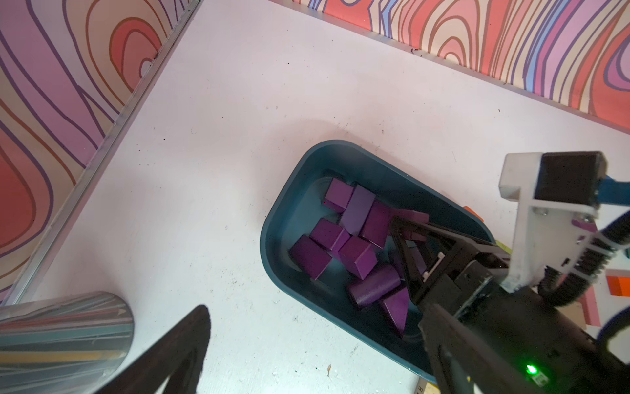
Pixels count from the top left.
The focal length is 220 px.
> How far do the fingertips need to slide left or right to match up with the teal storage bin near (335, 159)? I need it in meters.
0.024 m to the right
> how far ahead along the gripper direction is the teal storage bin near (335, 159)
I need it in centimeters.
19.9 cm
